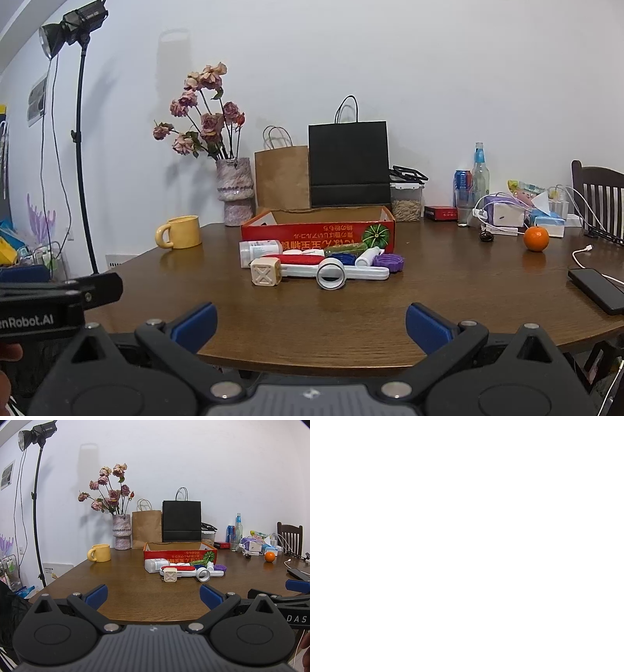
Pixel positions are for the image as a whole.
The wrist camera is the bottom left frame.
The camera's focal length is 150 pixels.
Let me know whether the beige cube seen at (x=170, y=576) exceeds 2 centimetres in width.
a. No
b. Yes
Answer: b
Which is the more faraway one, the purple ridged cap seen at (x=220, y=568) or the yellow mug seen at (x=99, y=552)?
a. the purple ridged cap
b. the yellow mug
Answer: b
